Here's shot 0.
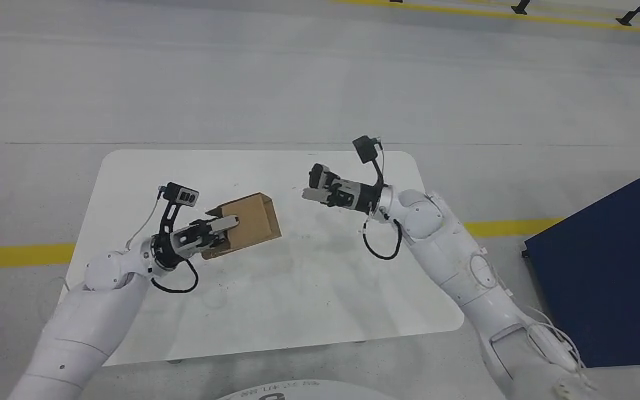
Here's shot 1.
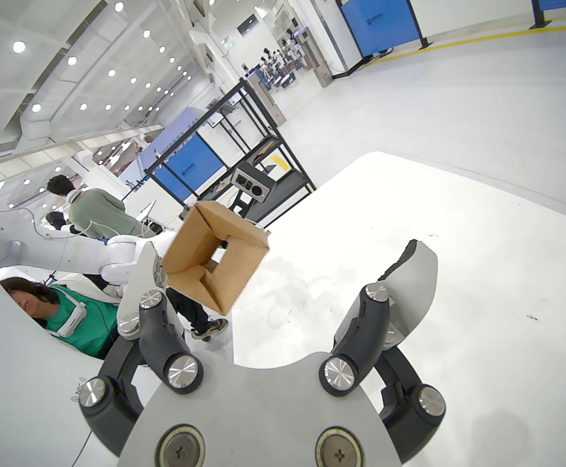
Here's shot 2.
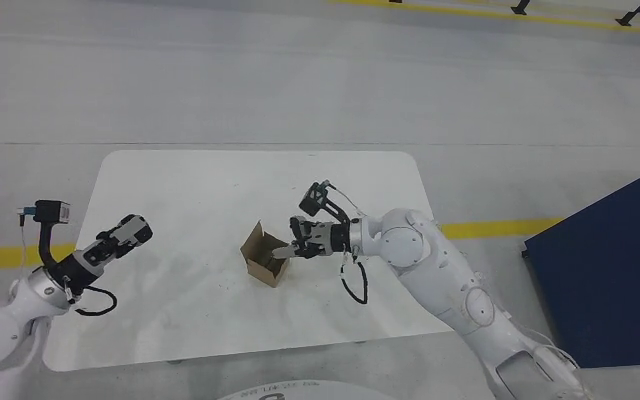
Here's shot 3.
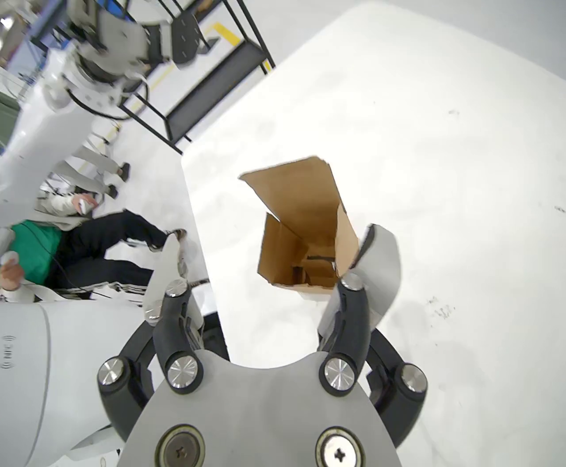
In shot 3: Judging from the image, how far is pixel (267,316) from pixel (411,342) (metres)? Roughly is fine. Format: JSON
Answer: {"estimate_m": 0.2}
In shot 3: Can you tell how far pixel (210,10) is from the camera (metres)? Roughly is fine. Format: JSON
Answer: {"estimate_m": 0.9}
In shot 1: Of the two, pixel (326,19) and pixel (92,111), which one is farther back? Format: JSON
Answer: {"estimate": "pixel (92,111)"}
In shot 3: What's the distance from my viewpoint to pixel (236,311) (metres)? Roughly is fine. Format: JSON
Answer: {"estimate_m": 0.4}
